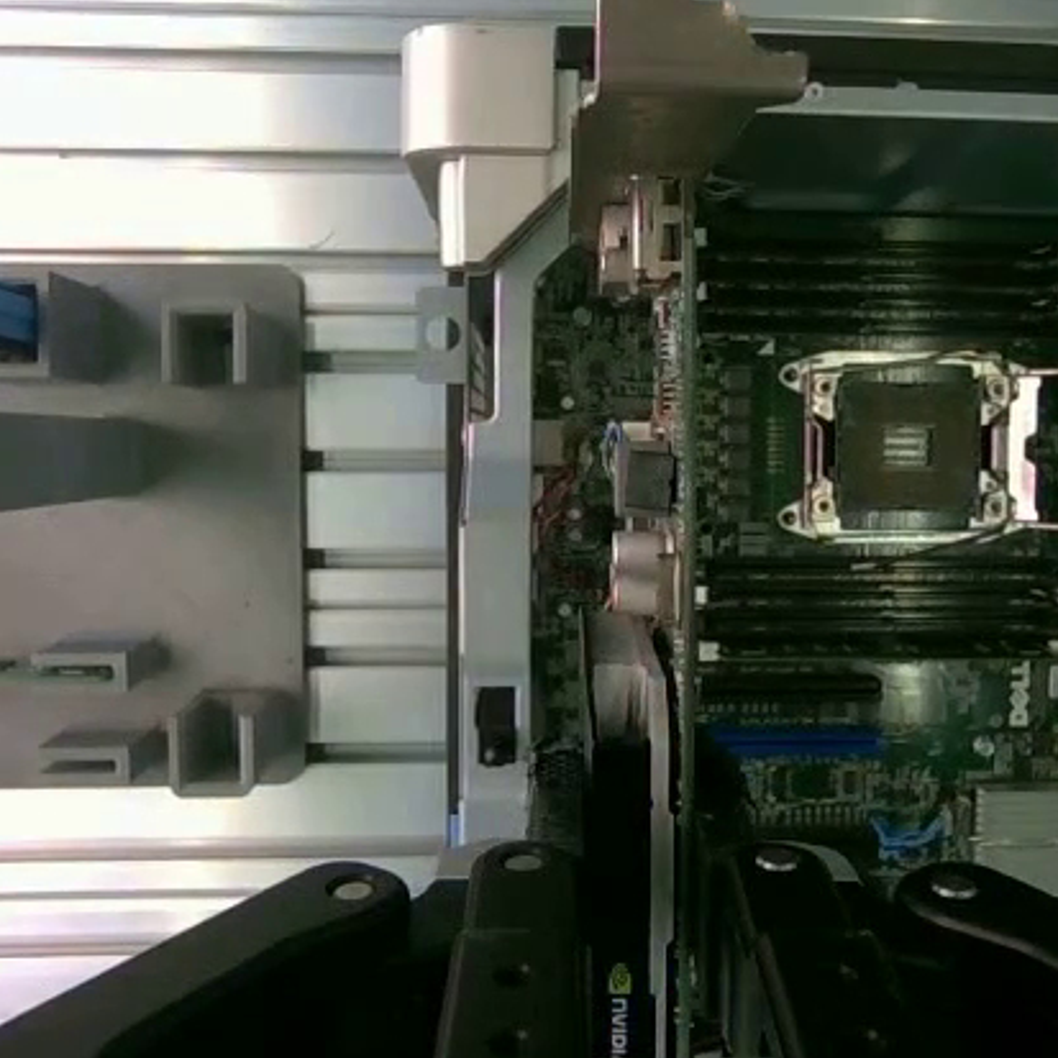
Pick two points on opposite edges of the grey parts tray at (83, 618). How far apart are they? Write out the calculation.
Real size ≈ 20.1 cm
Edges: (38, 270), (38, 785)
Apparent size = 785 - 270 = 515 px
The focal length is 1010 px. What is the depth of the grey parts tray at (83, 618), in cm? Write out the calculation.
Depth = focal length × real size / apparent size = 1010 × 20.1 / 515 = 39.4 cm
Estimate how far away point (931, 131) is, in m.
0.26
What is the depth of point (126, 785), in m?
0.38
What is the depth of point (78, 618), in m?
0.40
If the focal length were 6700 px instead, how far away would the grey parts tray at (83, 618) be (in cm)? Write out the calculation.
Depth = focal length × real size / apparent size = 6700 × 20.1 / 515 = 261.5 cm
